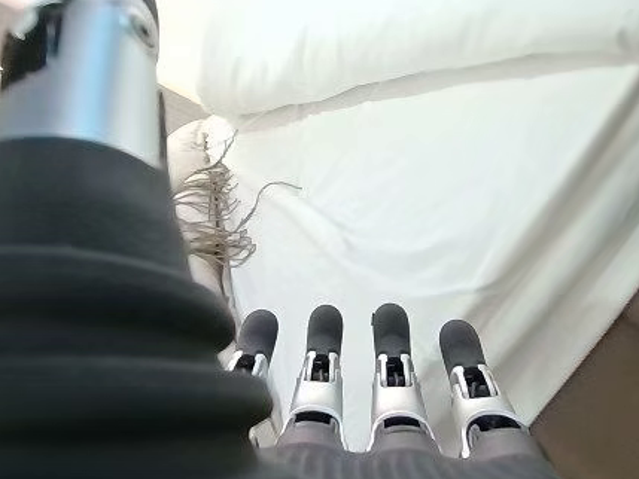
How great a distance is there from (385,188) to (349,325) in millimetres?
180

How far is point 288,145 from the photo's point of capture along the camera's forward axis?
0.92m

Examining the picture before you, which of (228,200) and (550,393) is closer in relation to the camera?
(550,393)

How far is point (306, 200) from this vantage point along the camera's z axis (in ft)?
2.49

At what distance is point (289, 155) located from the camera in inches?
34.98

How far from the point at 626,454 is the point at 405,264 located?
0.26 meters

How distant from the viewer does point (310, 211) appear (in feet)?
2.39

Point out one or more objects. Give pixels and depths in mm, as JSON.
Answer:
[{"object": "sheet", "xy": [477, 198], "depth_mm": 464}]

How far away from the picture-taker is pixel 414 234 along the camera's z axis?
0.51m

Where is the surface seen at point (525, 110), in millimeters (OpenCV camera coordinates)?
(201, -126, 458)

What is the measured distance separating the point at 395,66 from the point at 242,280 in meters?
0.45

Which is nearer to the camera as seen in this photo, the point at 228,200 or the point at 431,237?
the point at 431,237

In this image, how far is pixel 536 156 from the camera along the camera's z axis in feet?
1.41

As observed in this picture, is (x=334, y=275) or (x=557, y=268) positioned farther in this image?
(x=334, y=275)

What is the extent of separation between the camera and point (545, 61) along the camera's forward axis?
0.46 meters

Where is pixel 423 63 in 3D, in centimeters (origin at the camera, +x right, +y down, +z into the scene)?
(12.5, -21.0, 55.7)

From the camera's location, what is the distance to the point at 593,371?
46.1 cm

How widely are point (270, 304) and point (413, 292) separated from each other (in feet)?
0.95
